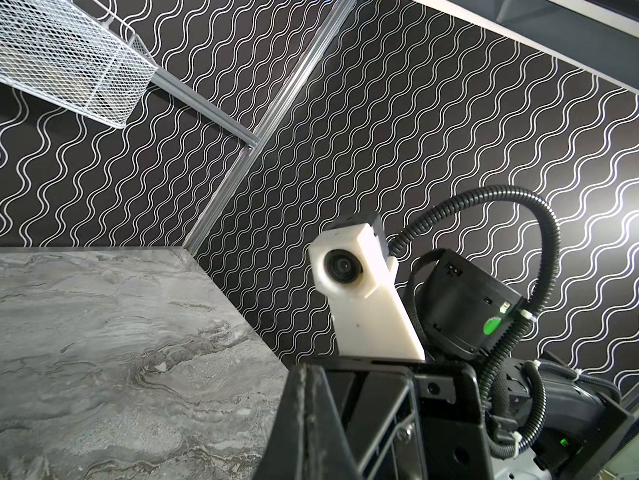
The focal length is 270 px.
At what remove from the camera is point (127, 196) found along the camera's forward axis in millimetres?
621

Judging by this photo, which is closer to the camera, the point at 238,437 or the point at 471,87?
the point at 238,437

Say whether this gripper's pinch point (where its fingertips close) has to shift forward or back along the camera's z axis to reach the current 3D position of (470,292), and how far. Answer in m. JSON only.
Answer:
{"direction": "forward", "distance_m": 0.095}

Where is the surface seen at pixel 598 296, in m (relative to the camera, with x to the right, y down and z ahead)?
(0.545, 0.101, 0.553)

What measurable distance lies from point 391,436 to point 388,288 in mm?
58

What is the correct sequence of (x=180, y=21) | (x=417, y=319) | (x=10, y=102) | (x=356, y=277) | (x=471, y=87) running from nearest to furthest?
(x=356, y=277)
(x=417, y=319)
(x=10, y=102)
(x=180, y=21)
(x=471, y=87)

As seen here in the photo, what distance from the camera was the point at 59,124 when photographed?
1.439 feet

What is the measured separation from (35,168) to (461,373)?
0.675 metres

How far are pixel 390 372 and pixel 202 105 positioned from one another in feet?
2.075

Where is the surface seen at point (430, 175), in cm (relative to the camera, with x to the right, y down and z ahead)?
(26.1, -14.4, 63.8)

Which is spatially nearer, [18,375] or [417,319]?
[417,319]

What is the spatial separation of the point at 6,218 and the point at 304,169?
2.047 feet

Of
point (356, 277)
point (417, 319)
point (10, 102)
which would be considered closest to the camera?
point (356, 277)

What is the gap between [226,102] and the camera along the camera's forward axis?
659 millimetres

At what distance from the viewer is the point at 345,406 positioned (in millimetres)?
127

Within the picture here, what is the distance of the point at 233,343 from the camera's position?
66.4 cm

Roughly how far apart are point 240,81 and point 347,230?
0.668m

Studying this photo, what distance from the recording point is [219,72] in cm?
59.5

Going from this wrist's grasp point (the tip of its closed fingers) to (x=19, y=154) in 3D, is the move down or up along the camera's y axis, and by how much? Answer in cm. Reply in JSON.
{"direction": "up", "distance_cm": 17.8}

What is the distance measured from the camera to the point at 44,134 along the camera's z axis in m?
0.431

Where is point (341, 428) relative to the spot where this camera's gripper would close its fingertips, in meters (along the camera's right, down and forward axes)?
(0.010, -0.001, -0.026)

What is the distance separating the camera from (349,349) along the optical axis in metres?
0.158

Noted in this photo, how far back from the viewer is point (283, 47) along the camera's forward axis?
68.6cm

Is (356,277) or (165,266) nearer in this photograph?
(356,277)

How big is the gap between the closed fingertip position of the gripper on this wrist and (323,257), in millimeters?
60

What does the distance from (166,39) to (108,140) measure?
21.8 centimetres

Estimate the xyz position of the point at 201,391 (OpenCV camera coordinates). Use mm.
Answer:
(-224, 265, 513)
